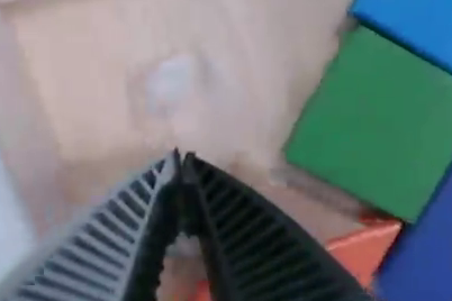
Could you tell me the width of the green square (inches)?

About 1.4 inches

